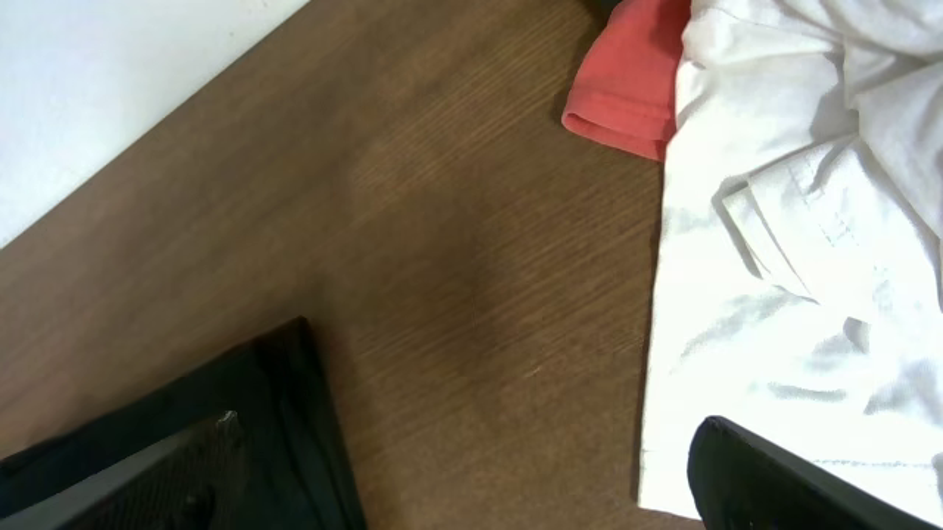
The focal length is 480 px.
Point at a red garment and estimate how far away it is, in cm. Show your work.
Position in the image: (621, 103)
Edges: (587, 57), (673, 80)
Size in the image = sqrt((673 - 587)^2 + (80 - 57)^2) = 89 px
Real size ≈ 3.8 cm
Depth = focal length * real size / size in the image = 480 * 3.8 / 89 = 20.5 cm
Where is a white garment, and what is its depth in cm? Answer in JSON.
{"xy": [797, 351], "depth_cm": 17.0}
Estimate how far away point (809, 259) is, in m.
0.16
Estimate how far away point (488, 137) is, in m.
0.23
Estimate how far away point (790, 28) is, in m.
0.17
